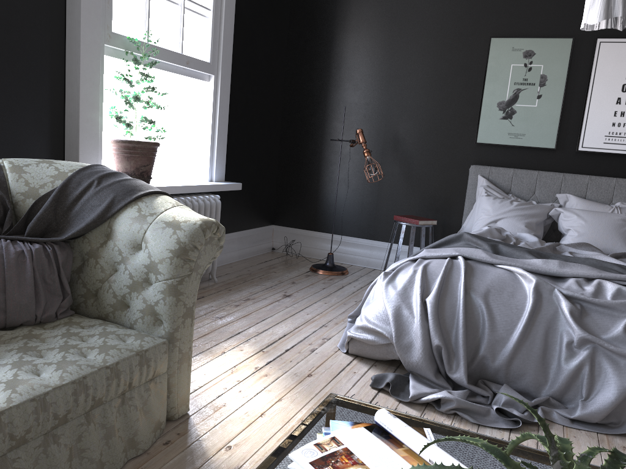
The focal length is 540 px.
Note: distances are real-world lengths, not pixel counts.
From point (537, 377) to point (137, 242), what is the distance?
7.41ft

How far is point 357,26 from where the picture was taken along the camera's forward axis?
6.09m

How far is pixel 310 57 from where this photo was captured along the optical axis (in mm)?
6359

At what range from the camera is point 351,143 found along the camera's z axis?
5526 mm

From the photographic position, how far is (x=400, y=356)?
3180 mm

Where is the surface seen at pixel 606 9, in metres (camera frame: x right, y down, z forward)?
(1.06, -0.86, 1.96)

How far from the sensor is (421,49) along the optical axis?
5.84 metres

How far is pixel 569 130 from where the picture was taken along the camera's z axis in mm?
5376

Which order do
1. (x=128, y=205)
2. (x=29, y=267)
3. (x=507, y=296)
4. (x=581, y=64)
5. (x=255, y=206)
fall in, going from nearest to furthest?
1. (x=29, y=267)
2. (x=128, y=205)
3. (x=507, y=296)
4. (x=581, y=64)
5. (x=255, y=206)

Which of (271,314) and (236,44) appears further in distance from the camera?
(236,44)

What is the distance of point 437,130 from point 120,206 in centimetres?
416

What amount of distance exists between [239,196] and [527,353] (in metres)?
3.75

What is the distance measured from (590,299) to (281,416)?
6.00 ft

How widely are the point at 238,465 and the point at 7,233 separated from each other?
1.46 m

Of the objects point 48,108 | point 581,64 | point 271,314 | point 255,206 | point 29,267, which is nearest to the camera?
point 29,267

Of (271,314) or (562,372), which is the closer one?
(562,372)

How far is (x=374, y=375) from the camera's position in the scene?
123 inches

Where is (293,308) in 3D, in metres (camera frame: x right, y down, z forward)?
(-0.16, 0.52, 4.48)

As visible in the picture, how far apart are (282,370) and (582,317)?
5.71 ft

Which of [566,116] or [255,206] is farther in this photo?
[255,206]

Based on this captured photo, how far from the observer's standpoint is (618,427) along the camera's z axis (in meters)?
2.84

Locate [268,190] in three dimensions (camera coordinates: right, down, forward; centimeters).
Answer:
(-54, -66, 659)

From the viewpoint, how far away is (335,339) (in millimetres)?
3832
